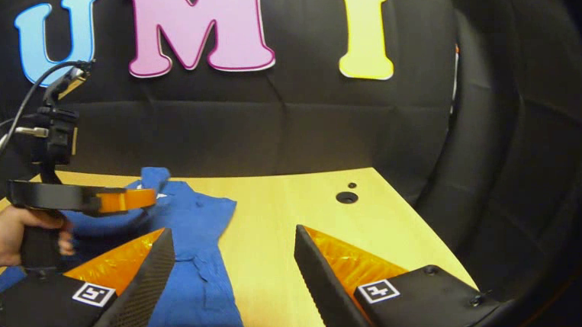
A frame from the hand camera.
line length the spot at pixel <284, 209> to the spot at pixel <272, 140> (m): 0.211
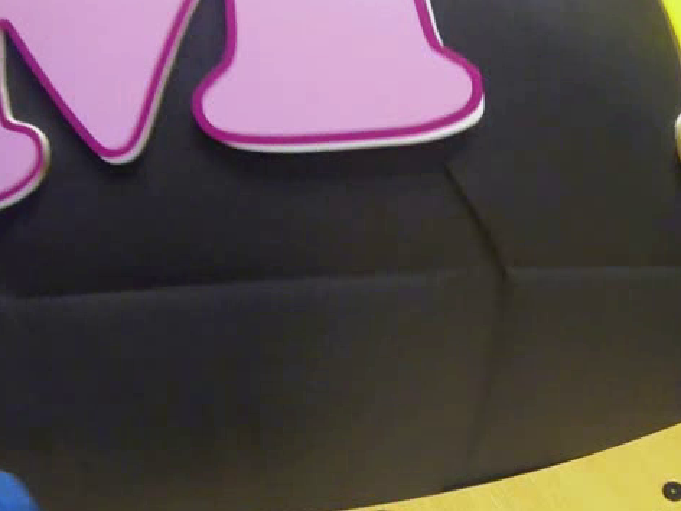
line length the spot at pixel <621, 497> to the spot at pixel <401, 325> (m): 0.272
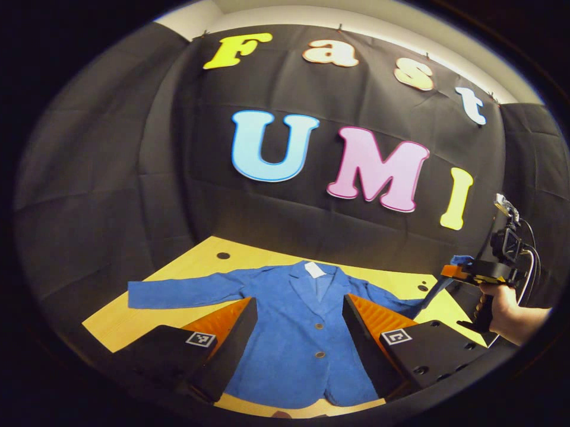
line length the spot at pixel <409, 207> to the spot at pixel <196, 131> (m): 0.931
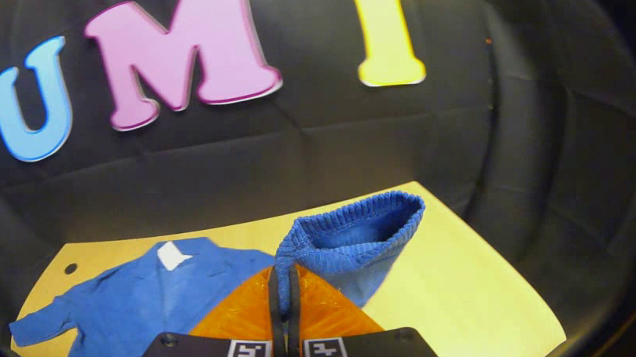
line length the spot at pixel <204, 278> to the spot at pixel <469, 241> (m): 0.505
